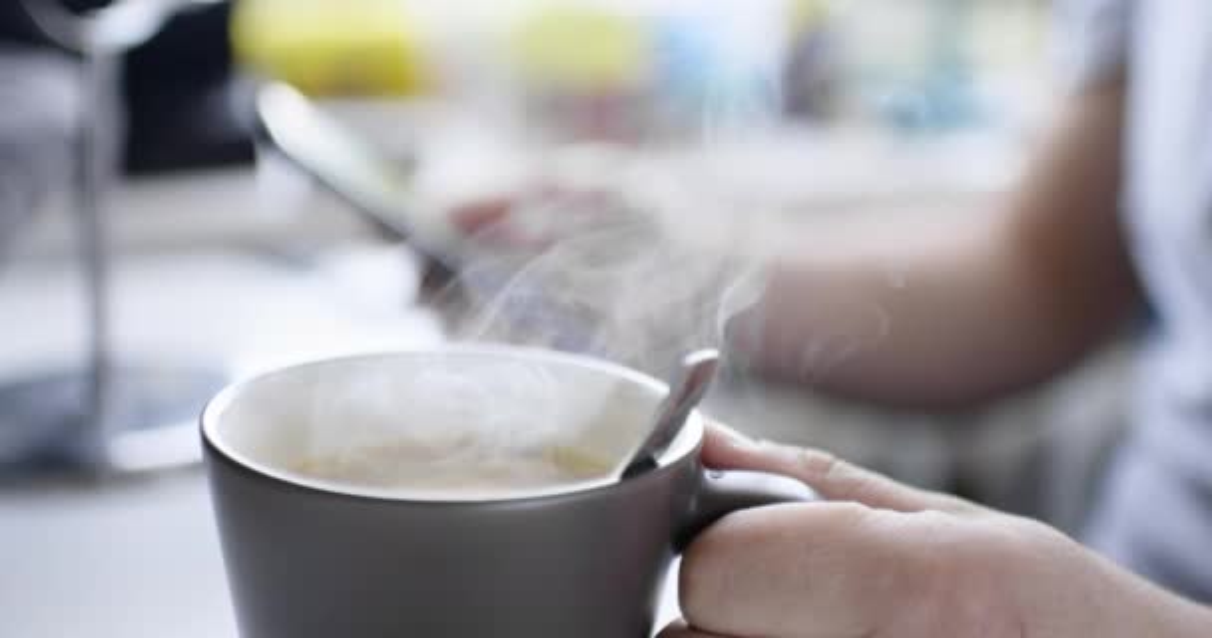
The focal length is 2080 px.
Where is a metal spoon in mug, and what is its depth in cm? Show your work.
Pixel: (674, 409)
Edges: (630, 477), (712, 349)
Apparent span = √((712 - 630)² + (477 - 349)²) = 152 px
Physical span ≈ 2.7 cm
Distance = focal length × physical span / apparent span = 2080 × 2.7 / 152 = 36.9 cm
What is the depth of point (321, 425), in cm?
41.7
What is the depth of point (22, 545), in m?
0.53
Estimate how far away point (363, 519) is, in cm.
34.8
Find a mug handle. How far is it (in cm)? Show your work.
Pixel: (736, 497)
Edges: (686, 515), (800, 481)
Apparent span = √((800 - 686)² + (515 - 481)²) = 119 px
Physical span ≈ 2.2 cm
Distance = focal length × physical span / apparent span = 2080 × 2.2 / 119 = 38.5 cm
